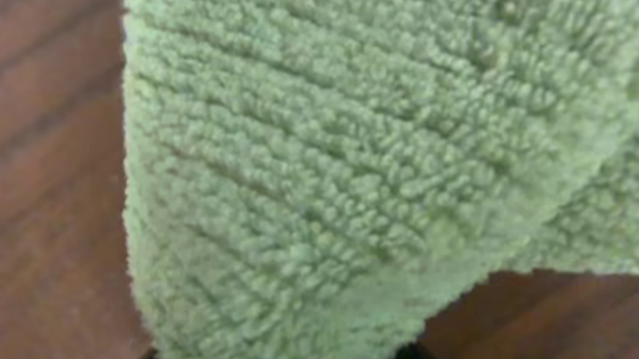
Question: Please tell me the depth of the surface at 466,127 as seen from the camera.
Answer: ~7.0 cm

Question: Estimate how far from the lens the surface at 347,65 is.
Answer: ~7.2 cm

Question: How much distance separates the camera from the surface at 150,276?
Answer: ~8.1 cm

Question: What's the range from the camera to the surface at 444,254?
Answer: ~7.3 cm

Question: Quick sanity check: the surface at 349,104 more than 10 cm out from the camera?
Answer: nope

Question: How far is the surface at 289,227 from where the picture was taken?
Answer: ~7.4 cm

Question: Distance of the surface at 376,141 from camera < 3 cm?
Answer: nope

